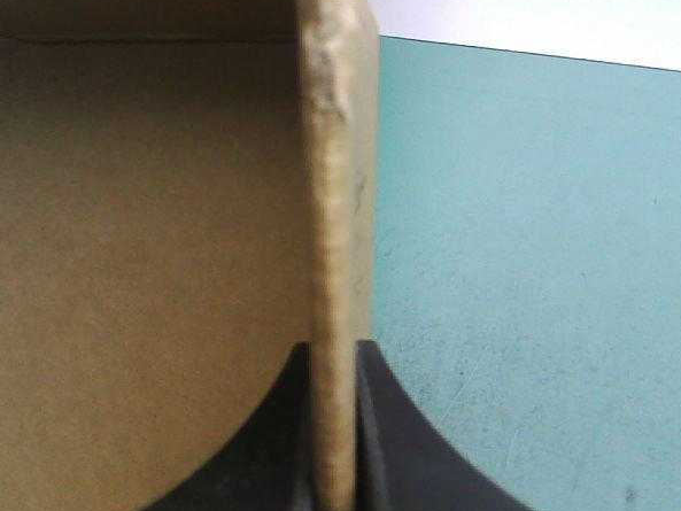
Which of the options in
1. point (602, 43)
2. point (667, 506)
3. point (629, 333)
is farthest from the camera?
point (602, 43)

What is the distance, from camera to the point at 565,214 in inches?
17.65

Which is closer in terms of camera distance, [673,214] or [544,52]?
[673,214]

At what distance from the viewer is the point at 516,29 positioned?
536 mm

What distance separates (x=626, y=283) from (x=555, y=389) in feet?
0.322

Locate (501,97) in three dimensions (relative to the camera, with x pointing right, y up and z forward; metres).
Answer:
(0.143, 0.142, 0.507)

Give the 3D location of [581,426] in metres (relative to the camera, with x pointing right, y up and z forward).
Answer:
(0.156, -0.110, 0.378)

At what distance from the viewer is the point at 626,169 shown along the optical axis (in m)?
0.462

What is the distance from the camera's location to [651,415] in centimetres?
37.8

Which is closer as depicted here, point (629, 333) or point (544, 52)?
point (629, 333)

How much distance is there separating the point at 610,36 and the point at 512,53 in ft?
0.282

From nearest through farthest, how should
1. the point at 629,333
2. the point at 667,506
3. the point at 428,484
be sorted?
the point at 428,484 < the point at 667,506 < the point at 629,333

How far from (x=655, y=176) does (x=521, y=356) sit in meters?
0.189

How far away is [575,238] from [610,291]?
4.7cm

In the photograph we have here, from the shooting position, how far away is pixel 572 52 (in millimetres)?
526

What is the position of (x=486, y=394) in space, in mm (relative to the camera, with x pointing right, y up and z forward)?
(99, -94, 393)

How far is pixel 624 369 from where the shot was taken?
1.286 ft

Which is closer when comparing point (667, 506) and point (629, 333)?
point (667, 506)

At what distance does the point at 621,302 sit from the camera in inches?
16.23

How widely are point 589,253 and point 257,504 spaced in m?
0.416

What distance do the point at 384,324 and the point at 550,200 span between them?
168 millimetres

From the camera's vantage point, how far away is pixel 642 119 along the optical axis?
482 millimetres

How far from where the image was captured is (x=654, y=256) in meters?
0.426
